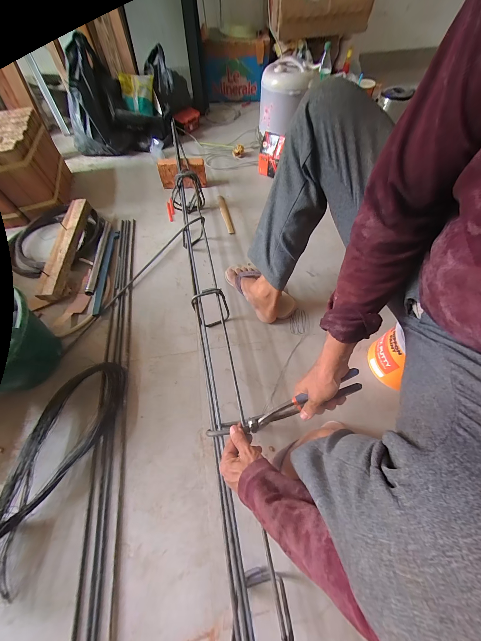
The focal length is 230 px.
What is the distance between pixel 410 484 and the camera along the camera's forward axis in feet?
0.382

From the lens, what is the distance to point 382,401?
0.561 m

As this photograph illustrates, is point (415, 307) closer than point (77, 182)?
Yes

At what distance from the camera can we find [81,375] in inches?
21.50

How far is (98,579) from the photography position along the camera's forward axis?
1.409 ft

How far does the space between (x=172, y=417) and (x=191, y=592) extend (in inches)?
12.06

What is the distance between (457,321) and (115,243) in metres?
0.954

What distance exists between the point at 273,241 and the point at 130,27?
1.339m

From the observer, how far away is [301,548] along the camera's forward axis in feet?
0.841

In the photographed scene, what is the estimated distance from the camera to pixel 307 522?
0.270 metres

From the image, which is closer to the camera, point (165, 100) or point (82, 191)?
point (82, 191)

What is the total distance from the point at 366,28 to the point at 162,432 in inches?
89.97

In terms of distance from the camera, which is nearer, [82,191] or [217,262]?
[217,262]

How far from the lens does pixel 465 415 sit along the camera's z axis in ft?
0.513

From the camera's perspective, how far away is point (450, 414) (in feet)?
0.535

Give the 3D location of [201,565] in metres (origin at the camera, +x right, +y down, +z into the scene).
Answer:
(-0.073, 0.467, 0.431)

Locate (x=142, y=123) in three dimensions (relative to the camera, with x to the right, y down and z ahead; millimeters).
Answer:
(-439, -883, 1013)

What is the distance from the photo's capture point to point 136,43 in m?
1.052

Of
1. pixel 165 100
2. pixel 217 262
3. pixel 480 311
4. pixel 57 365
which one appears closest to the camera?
pixel 480 311

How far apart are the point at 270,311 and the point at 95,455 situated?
546 millimetres

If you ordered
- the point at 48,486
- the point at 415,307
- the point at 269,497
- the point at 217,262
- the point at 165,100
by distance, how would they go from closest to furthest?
the point at 269,497 → the point at 415,307 → the point at 48,486 → the point at 217,262 → the point at 165,100

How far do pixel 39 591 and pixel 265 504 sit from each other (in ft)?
1.605

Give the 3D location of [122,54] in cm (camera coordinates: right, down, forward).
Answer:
(-47.8, -107.9, 91.8)
